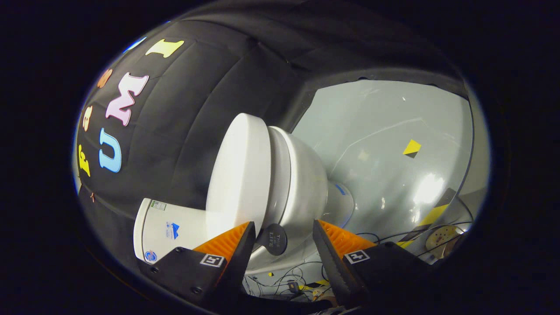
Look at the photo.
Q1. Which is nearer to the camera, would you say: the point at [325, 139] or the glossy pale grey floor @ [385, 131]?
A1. glossy pale grey floor @ [385, 131]

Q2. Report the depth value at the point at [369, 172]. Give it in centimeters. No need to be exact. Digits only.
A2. 30

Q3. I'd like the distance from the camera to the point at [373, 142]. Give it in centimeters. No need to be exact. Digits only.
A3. 32

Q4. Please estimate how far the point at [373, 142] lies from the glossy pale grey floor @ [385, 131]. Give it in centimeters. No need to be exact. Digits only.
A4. 5

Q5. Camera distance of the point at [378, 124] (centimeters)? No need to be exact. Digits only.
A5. 32

